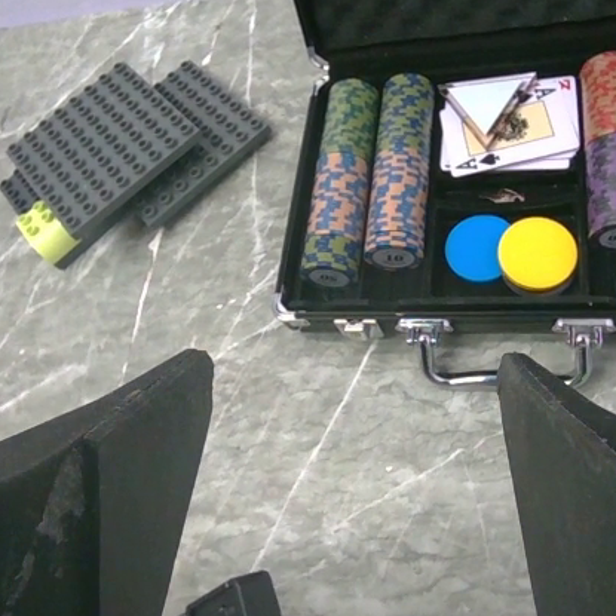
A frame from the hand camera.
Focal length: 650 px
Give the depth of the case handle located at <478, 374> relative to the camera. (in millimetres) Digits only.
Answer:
403
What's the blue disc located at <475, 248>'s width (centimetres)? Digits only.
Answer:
3.5
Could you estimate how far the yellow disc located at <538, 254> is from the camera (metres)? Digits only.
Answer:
0.414
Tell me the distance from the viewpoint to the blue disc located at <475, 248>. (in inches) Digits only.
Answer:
17.2
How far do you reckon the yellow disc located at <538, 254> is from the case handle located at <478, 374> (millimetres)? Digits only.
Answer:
86
